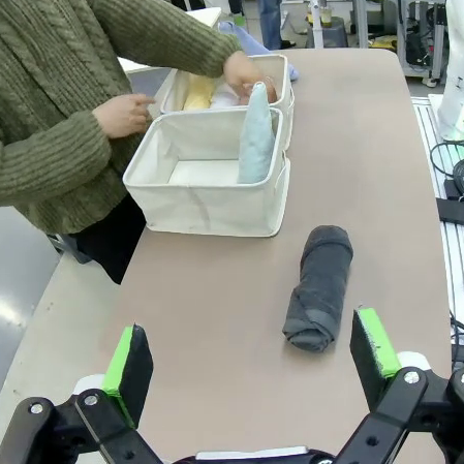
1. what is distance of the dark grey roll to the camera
About 53.0cm
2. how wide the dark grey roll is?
About 7.2cm
